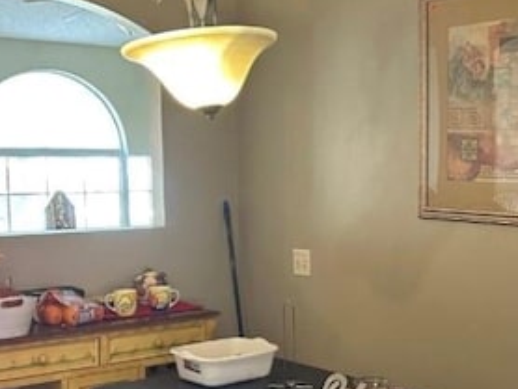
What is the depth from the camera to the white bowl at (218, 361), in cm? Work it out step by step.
Edge pixels: (175, 368), (277, 351)
True size parallel to the image plane ≈ 34.6 cm
Apparent size = √((277 − 175)² + (368 − 351)²) = 103 px
Focal length ≈ 910 px
Distance = focal length × true size ÷ apparent size = 910 × 34.6 ÷ 103 = 305.7 cm
